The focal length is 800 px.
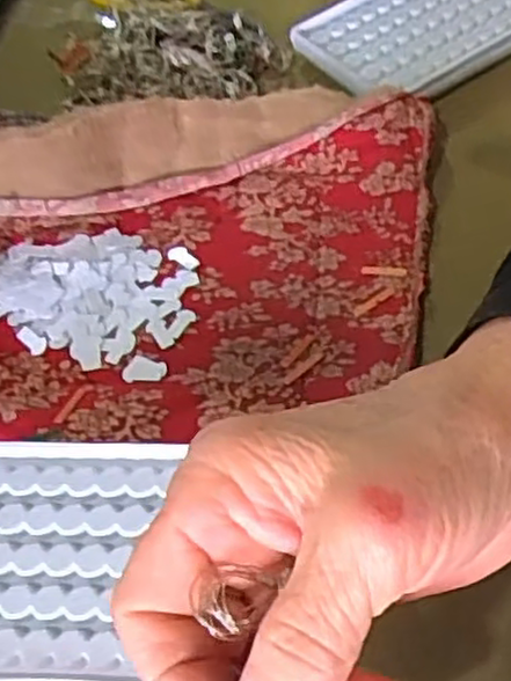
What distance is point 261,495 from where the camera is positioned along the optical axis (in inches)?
7.08

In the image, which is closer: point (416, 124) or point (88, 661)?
point (88, 661)

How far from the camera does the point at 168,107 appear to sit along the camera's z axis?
42.3 centimetres

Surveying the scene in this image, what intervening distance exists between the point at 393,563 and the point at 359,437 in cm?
3.2

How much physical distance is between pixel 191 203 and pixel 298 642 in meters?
0.297

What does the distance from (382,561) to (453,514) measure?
0.019 meters

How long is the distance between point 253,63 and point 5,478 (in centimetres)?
29.3

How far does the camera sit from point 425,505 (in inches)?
6.39

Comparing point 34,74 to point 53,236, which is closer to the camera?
point 53,236

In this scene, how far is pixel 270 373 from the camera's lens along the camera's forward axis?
0.353 m

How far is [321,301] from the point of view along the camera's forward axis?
37.7 cm

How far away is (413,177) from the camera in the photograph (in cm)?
40.9

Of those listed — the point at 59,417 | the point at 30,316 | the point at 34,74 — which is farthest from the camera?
the point at 34,74

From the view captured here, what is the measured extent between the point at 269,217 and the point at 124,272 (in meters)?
0.075

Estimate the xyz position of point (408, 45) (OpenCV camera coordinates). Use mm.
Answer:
(89, -164, 476)

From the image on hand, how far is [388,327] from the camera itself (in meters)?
0.356

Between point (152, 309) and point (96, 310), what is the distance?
25 mm

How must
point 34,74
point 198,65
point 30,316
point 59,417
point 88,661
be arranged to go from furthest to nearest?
point 34,74 → point 198,65 → point 30,316 → point 59,417 → point 88,661

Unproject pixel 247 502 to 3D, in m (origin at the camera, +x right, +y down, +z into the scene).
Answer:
(-0.002, 0.037, 0.180)

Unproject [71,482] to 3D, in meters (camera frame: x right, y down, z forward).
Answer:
(-0.067, 0.054, 0.307)

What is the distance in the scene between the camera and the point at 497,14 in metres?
0.486

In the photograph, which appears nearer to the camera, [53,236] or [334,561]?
[334,561]

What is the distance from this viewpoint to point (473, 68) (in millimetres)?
470
